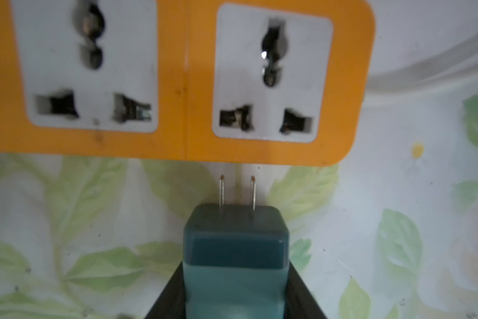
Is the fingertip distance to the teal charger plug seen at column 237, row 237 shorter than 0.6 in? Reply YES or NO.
NO

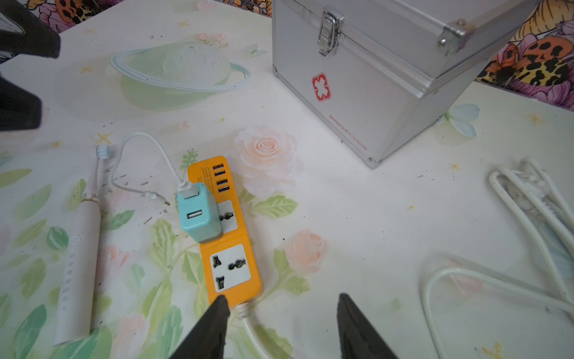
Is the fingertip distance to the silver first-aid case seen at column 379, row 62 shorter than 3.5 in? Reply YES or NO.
NO

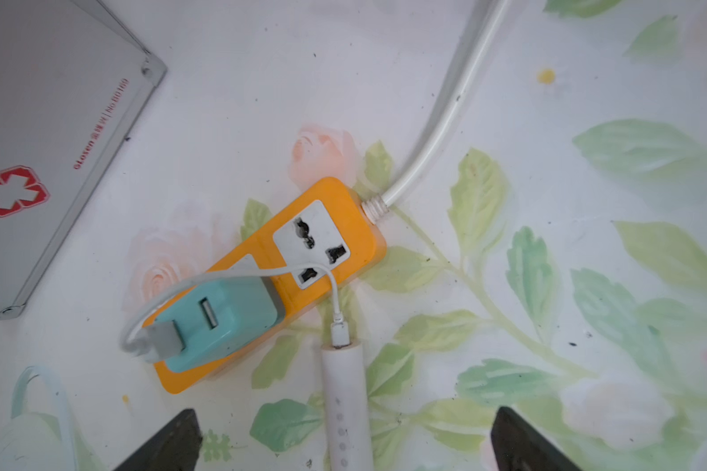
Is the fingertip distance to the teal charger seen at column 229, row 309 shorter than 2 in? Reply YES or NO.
NO

